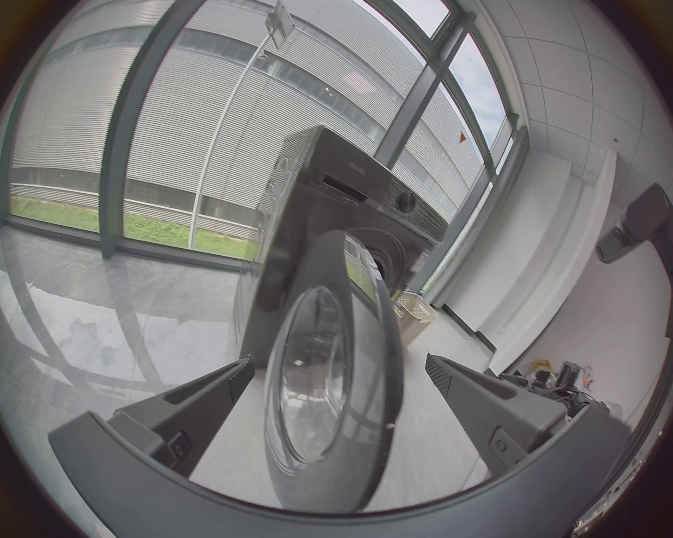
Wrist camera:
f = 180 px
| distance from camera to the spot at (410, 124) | 927 mm |
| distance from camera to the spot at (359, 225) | 453 mm |
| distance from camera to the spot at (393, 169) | 1189 mm |
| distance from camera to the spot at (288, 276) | 454 mm |
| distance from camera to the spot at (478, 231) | 1878 mm |
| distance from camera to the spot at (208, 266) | 1009 mm |
